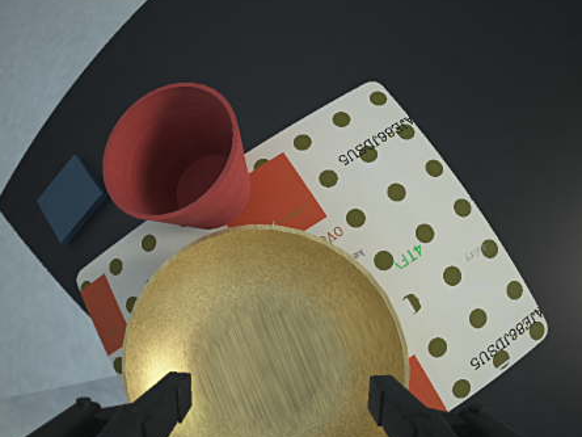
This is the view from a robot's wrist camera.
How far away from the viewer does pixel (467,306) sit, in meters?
about 0.240 m
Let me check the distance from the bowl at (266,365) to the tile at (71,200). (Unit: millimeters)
about 229 mm
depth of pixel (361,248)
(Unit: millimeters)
about 261 mm
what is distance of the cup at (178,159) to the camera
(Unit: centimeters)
about 28.0 cm
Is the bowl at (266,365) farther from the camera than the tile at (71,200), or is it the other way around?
the tile
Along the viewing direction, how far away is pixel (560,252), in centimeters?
about 24.0 cm
